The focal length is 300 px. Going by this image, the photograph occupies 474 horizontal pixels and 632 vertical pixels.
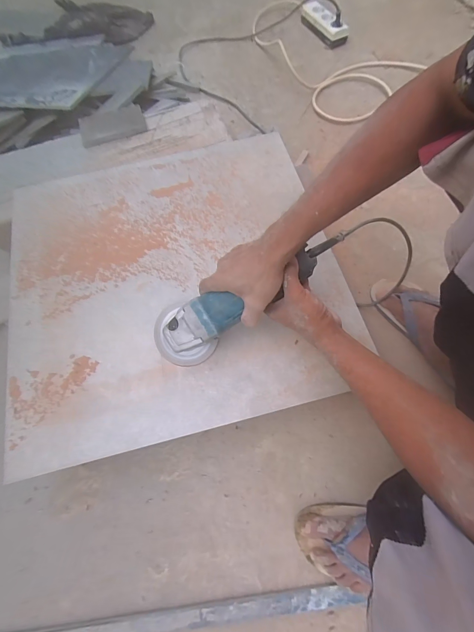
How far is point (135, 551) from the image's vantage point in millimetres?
492

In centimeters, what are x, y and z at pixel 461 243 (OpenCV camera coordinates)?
(23.4, -7.6, 31.5)

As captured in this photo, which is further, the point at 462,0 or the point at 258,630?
the point at 462,0

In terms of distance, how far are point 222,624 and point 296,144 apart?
1.01 m

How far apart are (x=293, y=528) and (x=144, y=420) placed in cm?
30.2

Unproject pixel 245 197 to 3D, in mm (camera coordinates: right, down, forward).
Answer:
(17, -242, 607)

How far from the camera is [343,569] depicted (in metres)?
0.44

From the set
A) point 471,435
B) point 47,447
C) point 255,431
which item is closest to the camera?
point 471,435

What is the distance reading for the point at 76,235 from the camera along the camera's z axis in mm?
588

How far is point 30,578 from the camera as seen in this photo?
479 mm

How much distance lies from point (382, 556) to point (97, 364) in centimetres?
44.4

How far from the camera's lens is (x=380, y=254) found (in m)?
0.67

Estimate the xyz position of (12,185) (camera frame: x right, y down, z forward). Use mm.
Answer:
(-484, -282, 634)

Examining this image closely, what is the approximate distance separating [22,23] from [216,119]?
917mm

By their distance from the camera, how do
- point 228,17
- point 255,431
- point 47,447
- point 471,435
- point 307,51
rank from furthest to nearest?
point 228,17 > point 307,51 > point 255,431 > point 47,447 > point 471,435

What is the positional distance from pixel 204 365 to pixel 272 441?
0.643 ft

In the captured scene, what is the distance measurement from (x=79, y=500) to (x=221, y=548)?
0.848 feet

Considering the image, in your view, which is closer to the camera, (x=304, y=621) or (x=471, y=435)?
(x=471, y=435)

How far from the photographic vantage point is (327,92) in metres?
0.86

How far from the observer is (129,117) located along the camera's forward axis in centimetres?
70.6

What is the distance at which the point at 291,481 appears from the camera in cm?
52.1

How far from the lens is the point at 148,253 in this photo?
0.57 m

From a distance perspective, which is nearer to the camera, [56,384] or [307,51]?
[56,384]
